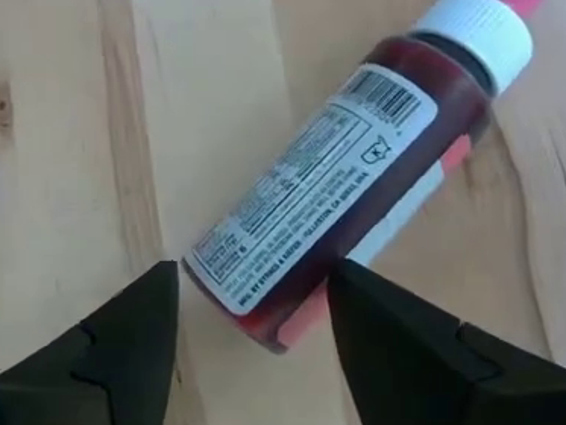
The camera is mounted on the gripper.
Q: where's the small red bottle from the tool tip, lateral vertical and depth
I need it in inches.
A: Right: 0.7 in, then up: 1.0 in, then forward: 0.2 in.
